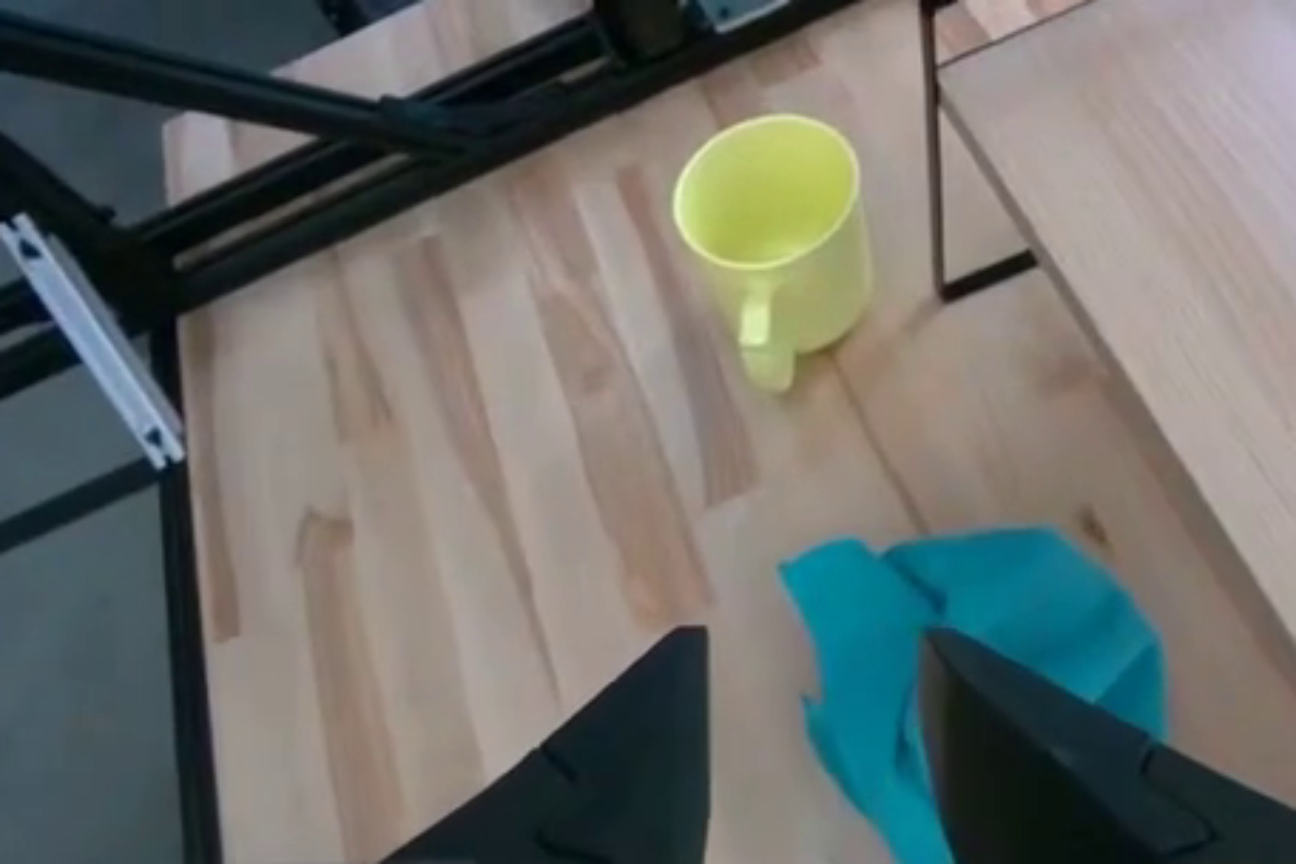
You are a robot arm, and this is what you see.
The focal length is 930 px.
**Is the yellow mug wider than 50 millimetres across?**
yes

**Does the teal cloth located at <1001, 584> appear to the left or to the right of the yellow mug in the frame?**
right

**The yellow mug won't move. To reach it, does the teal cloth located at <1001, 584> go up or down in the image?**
up

